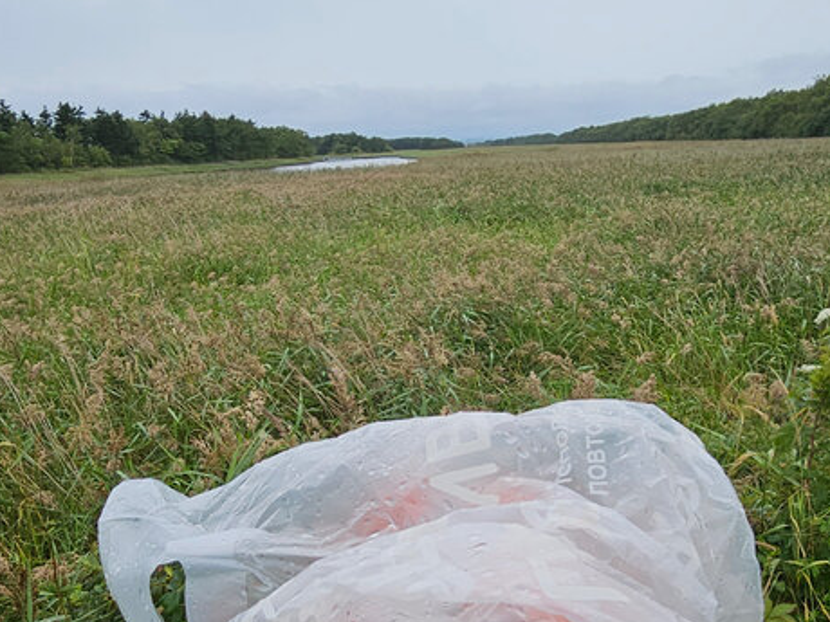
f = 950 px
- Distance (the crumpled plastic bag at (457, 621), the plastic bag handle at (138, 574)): 106 mm
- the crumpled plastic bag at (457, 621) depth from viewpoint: 217 mm
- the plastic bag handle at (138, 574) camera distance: 274 mm
